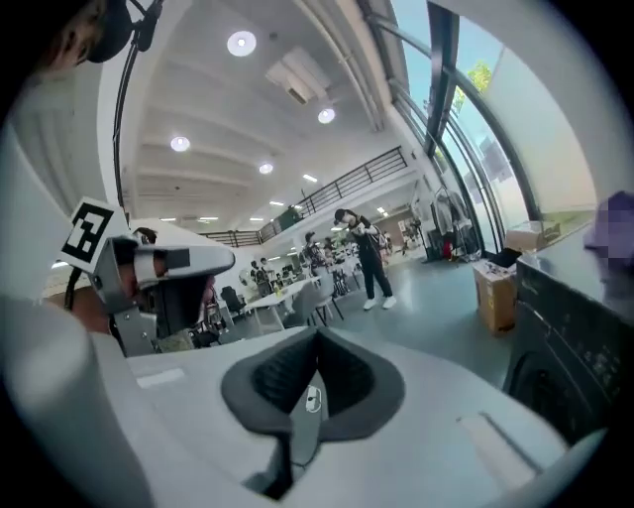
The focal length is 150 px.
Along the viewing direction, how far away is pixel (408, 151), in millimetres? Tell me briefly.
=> Pixel (408, 151) is at a depth of 3394 mm.
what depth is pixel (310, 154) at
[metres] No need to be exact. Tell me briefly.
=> From the lens, pixel (310, 154) is about 5.10 m away.
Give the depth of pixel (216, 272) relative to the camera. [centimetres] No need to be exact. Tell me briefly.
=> Pixel (216, 272) has a depth from the camera of 14 cm.
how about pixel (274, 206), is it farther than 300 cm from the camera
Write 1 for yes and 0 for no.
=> 1
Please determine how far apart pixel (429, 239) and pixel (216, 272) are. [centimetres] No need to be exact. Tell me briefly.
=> Pixel (429, 239) and pixel (216, 272) are 489 cm apart.
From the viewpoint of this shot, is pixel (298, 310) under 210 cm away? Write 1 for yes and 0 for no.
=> 1
